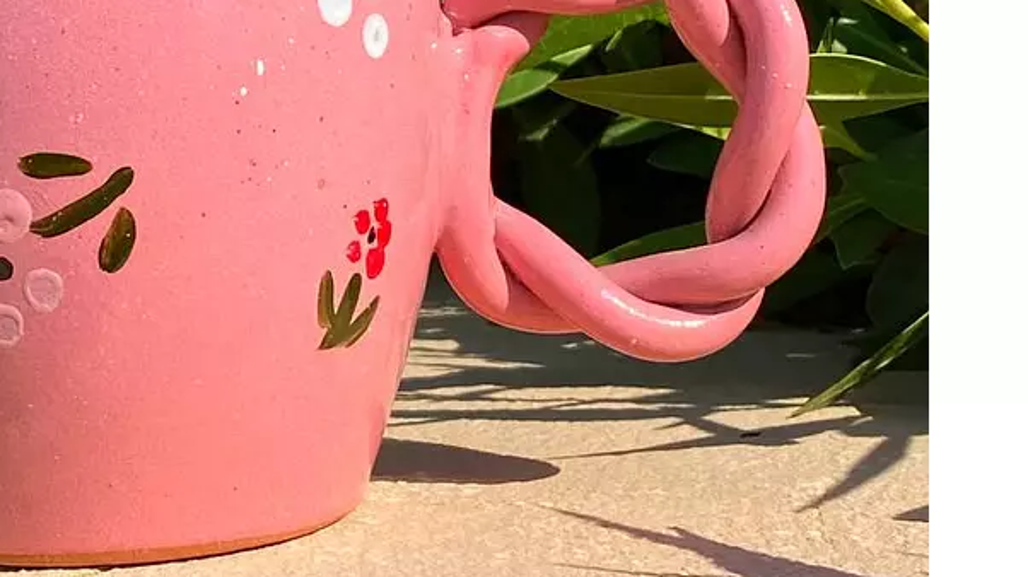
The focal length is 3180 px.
From where the camera stands, is the green leaf seen at (718, 106) or the pink ceramic mug seen at (175, 151) closer?
pink ceramic mug
